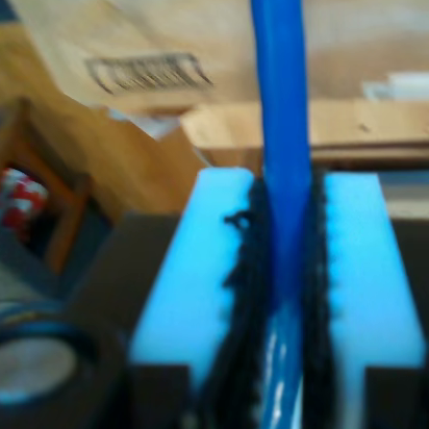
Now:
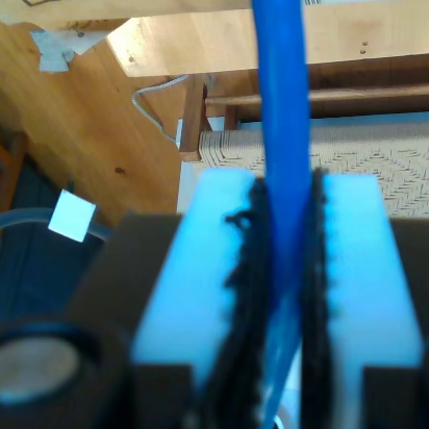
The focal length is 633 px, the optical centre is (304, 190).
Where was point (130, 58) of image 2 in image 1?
[199, 132]
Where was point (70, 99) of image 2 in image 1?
[133, 144]
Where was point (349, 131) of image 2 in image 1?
[405, 189]
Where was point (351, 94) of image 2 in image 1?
[408, 151]
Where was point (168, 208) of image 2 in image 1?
hidden
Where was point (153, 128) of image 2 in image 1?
hidden
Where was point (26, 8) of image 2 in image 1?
[105, 95]
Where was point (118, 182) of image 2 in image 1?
hidden
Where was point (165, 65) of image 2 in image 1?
[231, 138]
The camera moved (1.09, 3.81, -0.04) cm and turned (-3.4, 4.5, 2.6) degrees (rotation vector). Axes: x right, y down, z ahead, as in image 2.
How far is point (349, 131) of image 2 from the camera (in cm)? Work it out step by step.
Same point in image 1: (405, 189)
Lens distortion: small
Corrected for the turn = (405, 189) rotated by (3.4, -4.5, -2.6) degrees = (354, 148)
Disparity in y = 148 - 131 = 17 px
Pixels from centre = 148 - 190 = -42 px
Depth = (focal length · move down - pixels from centre · move ahead) / disparity = (633 · 3.81 - (-42) · (-0.04)) / 17 = (2411.73 - 1.68) / 17 = 2410.05 / 17 = 141.8 cm
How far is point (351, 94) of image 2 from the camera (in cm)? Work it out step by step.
Same point in image 1: (408, 151)
Lens distortion: small
Corrected for the turn = (408, 151) rotated by (3.4, -4.5, -2.6) degrees = (355, 110)
Disparity in y = 110 - 94 = 16 px
Pixels from centre = 110 - 190 = -80 px
Depth = (focal length · move down - pixels from centre · move ahead) / disparity = (633 · 3.81 - (-80) · (-0.04)) / 16 = (2411.73 - 3.2) / 16 = 2408.53 / 16 = 150.5 cm
